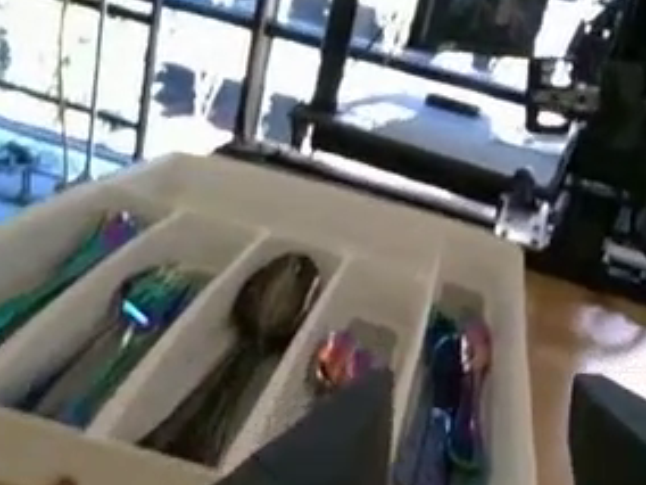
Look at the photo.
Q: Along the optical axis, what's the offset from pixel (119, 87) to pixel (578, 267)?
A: -280.0cm
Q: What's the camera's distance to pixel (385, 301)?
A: 48.3cm
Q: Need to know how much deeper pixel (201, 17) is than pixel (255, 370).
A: 291.2cm
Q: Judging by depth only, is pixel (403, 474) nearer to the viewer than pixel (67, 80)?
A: Yes
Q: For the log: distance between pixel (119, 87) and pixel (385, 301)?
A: 318.7cm
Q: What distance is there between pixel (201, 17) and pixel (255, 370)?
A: 312.7cm
